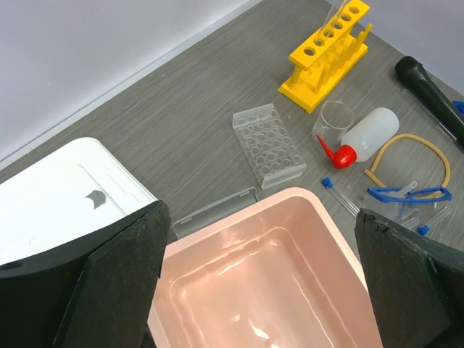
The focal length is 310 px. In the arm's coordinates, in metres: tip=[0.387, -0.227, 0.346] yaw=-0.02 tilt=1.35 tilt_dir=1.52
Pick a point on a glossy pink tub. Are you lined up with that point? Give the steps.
Glossy pink tub: at (262, 286)
Spot straight below the gripper: (233, 295)
Gap right in the image ~ 0.040 m
Gap up in the image ~ 0.013 m
Image right, in the arm's axes = (cos(yaw), sin(yaw)) = (cos(-0.02), sin(-0.02)) = (1.000, -0.020)
Image up, in the arm's axes = (-sin(yaw), cos(yaw)) = (0.020, 1.000)
Move = gap right * image right + gap up * image up = 0.040 * (1.000, -0.020) + 0.013 * (0.020, 1.000) = (0.040, 0.012) m
Goal = tip + move = (0.387, -0.227) + (0.040, 0.012) = (0.427, -0.215) m
Length of the move = sqrt(0.040**2 + 0.012**2) = 0.042 m
Lined up (within 0.02 m)? 0.042 >= 0.02, so no
